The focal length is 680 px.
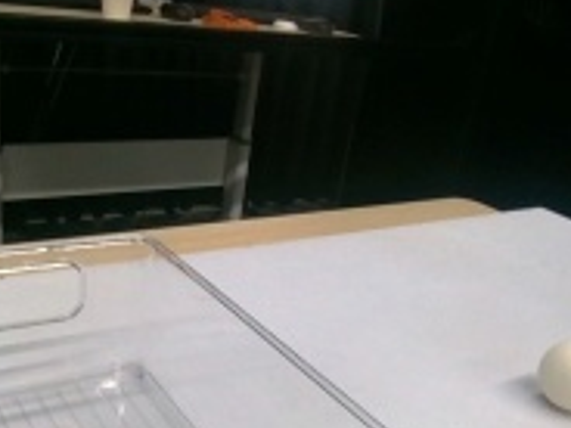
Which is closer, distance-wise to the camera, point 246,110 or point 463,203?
point 463,203

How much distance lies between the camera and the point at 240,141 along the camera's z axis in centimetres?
201.4

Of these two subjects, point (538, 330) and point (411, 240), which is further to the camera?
point (411, 240)

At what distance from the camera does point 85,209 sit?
2.25 m

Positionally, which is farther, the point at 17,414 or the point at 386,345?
the point at 386,345

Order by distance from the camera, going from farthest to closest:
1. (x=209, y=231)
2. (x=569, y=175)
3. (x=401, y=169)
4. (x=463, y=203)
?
(x=401, y=169) > (x=569, y=175) > (x=463, y=203) > (x=209, y=231)

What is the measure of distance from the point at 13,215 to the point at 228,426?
1.90 meters

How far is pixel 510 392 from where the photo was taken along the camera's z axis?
1.353ft

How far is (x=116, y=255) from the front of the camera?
330 mm

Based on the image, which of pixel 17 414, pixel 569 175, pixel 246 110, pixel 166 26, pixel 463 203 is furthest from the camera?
pixel 246 110

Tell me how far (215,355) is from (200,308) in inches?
0.90

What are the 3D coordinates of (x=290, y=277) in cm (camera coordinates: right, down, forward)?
(0.2, 4.9, 51.3)

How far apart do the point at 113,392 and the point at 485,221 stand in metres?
0.48

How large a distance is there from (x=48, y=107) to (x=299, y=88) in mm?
979

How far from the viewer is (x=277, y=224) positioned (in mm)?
667

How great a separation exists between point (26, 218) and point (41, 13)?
101.8 cm

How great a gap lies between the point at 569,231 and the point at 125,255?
541 millimetres

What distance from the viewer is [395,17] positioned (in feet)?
5.47

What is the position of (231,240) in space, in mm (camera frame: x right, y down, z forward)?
(-51, 25, 616)

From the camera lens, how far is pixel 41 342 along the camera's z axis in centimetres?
36.9

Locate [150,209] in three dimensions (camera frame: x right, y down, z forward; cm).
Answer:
(-47.9, -1.6, 235.4)

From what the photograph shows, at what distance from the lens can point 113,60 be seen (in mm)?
1978

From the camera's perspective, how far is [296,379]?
255 millimetres
